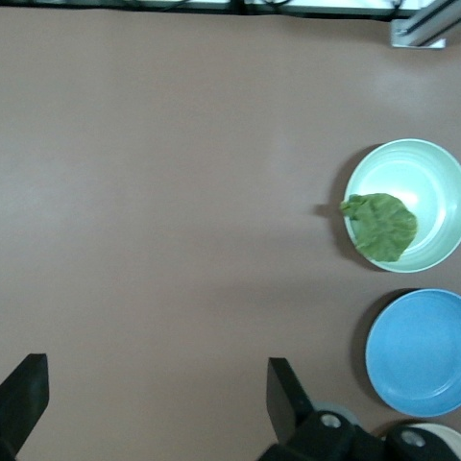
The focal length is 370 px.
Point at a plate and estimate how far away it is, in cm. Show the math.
Pixel: (426, 338)
Opposite edges: (425, 289), (425, 416)
Size in pixels = 416 - 289 = 127 px
Physical size ≈ 19.6 cm
Distance = focal length · physical size / size in pixels = 370 · 19.6 / 127 = 57.1 cm
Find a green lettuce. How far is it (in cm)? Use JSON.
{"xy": [386, 230], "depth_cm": 56.0}
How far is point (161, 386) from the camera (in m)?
0.556
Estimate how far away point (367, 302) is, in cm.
57.5
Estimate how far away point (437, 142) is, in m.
0.574
